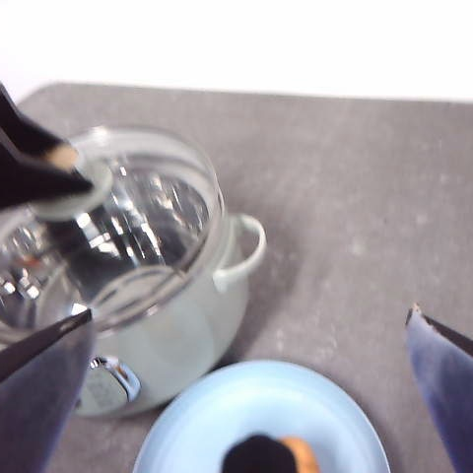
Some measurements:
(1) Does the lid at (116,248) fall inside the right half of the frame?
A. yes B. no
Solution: B
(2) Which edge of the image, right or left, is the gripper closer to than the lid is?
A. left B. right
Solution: B
